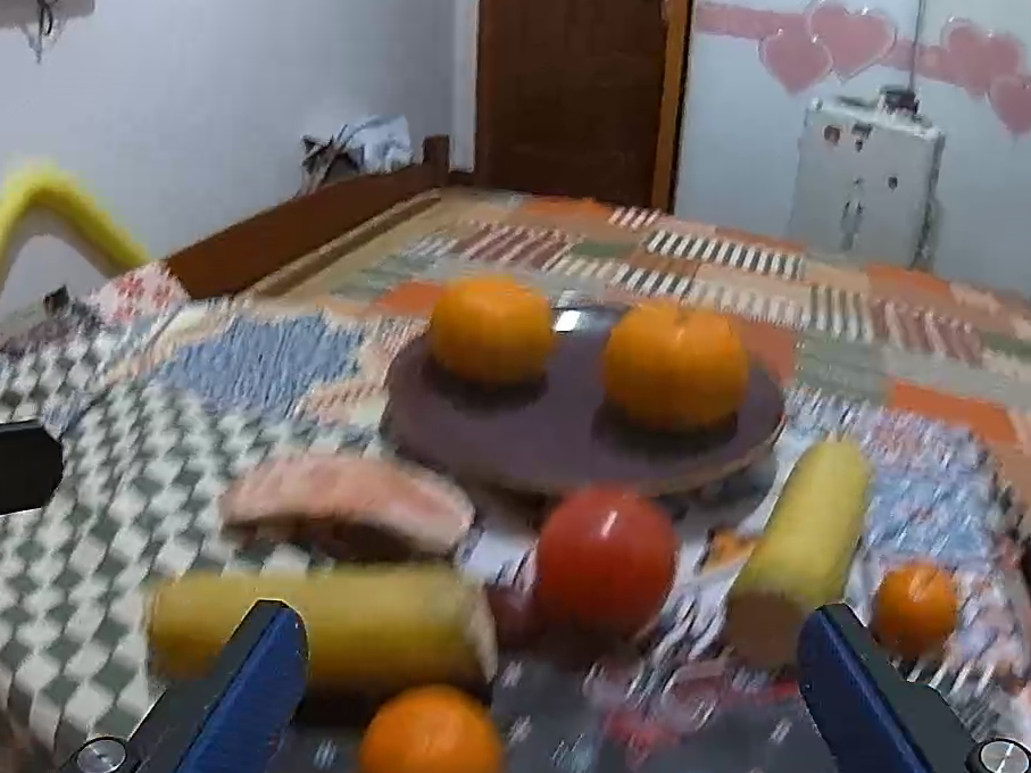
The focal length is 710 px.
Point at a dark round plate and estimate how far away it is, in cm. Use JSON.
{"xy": [570, 434], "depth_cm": 33.0}
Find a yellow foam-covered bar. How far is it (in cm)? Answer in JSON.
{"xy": [40, 189], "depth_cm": 105.2}
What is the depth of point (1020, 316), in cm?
112.6
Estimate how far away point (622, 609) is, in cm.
21.5
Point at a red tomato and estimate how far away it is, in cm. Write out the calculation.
Location: (607, 558)
Edges: (594, 631), (617, 489)
Apparent span = sqrt((617 - 594)^2 + (631 - 489)^2) = 144 px
Actual span: about 4.7 cm
Distance from the camera = focal length * actual span / apparent span = 710 * 4.7 / 144 = 23.2 cm
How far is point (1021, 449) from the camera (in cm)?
71.5
